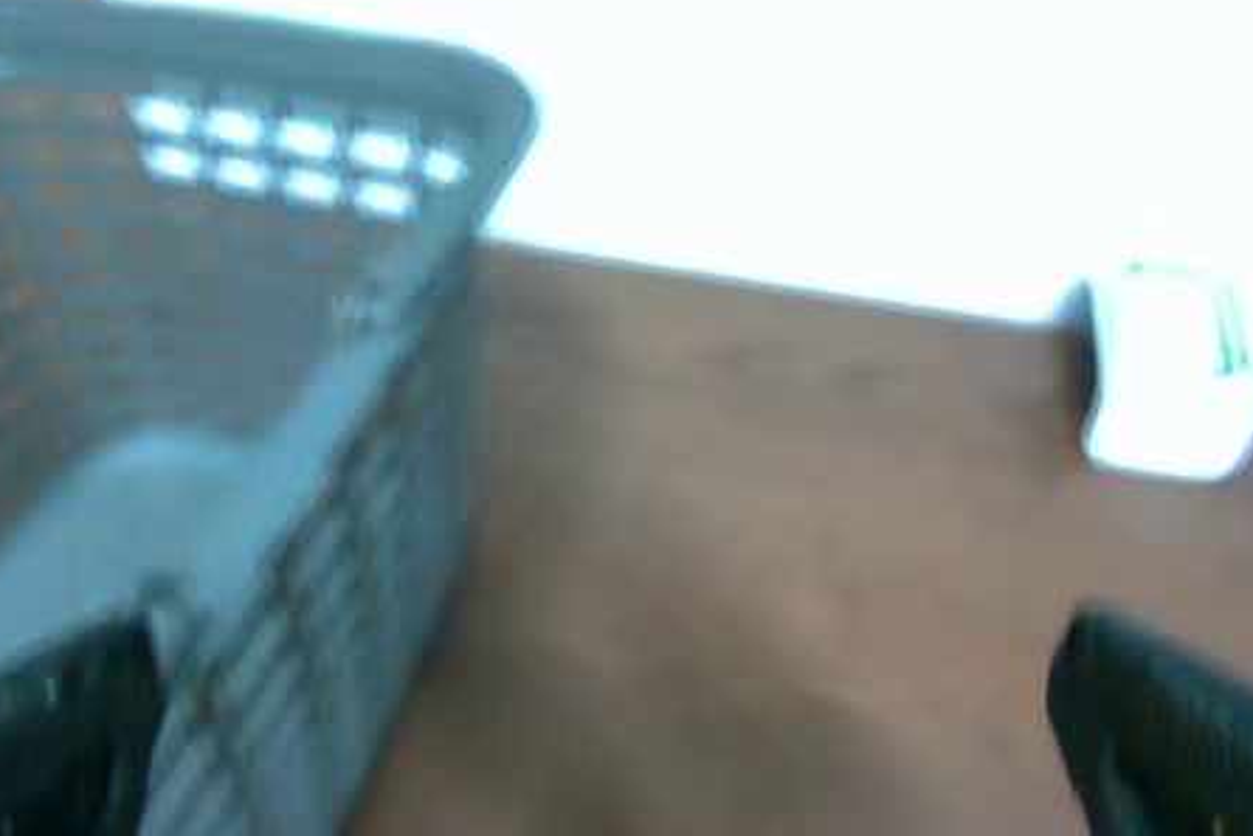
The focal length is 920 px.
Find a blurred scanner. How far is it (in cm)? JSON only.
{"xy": [1169, 372], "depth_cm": 53.7}
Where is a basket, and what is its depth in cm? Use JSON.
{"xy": [125, 387], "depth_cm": 50.9}
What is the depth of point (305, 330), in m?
0.46
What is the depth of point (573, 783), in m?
0.41
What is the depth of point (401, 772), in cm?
41.0
